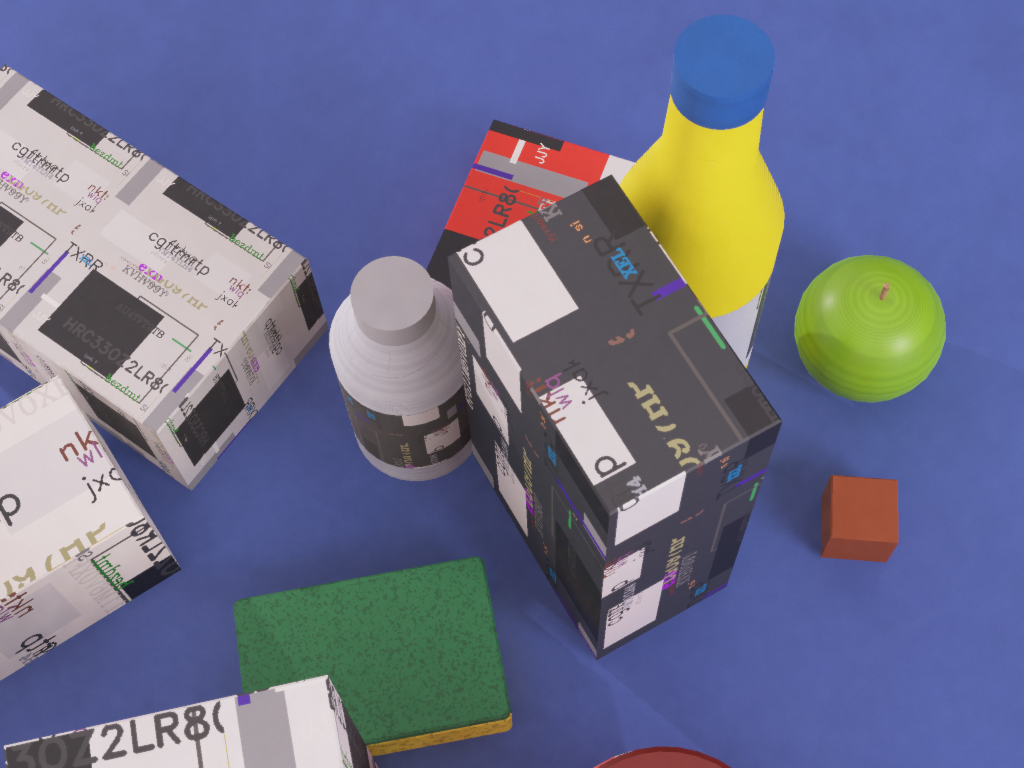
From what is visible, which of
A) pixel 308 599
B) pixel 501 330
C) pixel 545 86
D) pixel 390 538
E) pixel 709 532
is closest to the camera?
pixel 501 330

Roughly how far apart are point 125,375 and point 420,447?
0.389ft

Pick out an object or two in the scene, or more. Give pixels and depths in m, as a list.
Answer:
- bottle [402, 370]: 0.582 m
- sponge [387, 651]: 0.607 m

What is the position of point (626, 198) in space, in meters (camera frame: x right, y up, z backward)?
(0.037, 0.060, -0.516)

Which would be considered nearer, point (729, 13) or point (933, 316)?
point (933, 316)

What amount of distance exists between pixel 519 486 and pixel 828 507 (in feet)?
0.426

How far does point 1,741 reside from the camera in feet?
2.052

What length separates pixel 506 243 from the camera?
0.510m

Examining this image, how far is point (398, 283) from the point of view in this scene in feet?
1.868

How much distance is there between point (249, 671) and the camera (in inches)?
23.82

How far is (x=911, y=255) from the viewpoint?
2.307 feet

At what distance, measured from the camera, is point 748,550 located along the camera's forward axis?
650 millimetres

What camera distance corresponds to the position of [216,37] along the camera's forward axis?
29.95 inches

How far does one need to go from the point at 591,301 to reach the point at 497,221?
0.622ft

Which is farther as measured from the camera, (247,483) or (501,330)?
(247,483)

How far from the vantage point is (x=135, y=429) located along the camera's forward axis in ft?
2.066

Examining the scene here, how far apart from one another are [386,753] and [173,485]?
0.482 ft

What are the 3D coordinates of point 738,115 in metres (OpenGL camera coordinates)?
(0.068, 0.080, -0.475)
